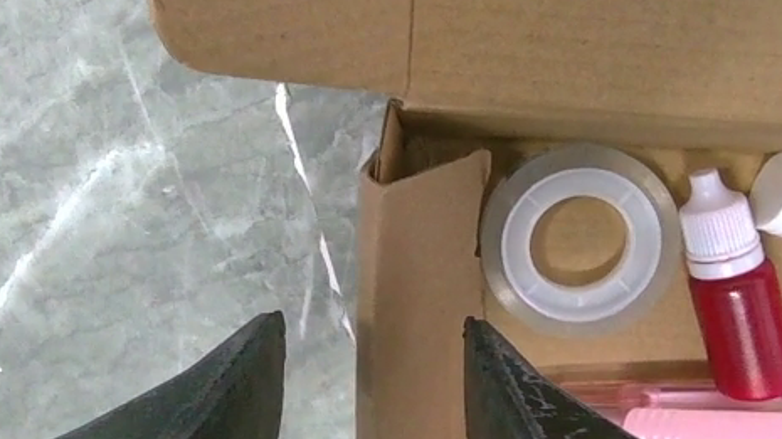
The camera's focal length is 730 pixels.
1. i need the depth for the box seen at (x=700, y=0)
I need it in cm.
11.9 cm
2. i need the depth for the red bottle seen at (x=734, y=286)
I need it in cm.
17.5 cm
3. i need the depth for the tape roll seen at (x=575, y=172)
I need it in cm.
17.5 cm
4. How far to the left or right of where the gripper is pointing is the red bottle seen at (x=734, y=286), in cm?
8.6 cm right
5. Lateral shift needed to align the end effector with the box seen at (x=700, y=0), in cm?
5.5 cm right
